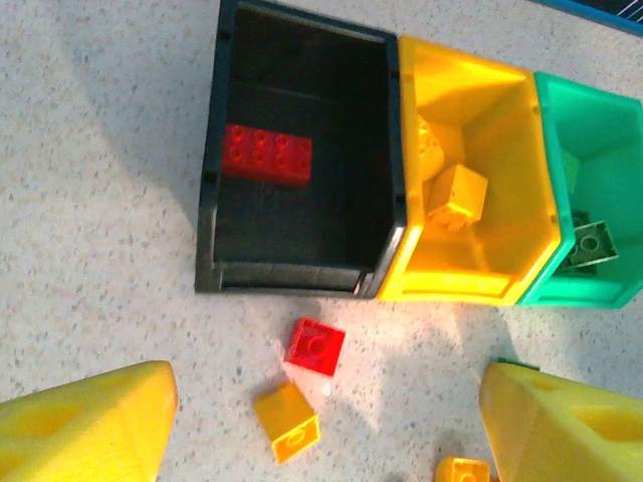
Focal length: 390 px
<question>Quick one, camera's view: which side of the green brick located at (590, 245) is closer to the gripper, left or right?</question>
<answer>Left.</answer>
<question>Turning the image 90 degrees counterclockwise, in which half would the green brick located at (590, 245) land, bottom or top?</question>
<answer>Top.</answer>
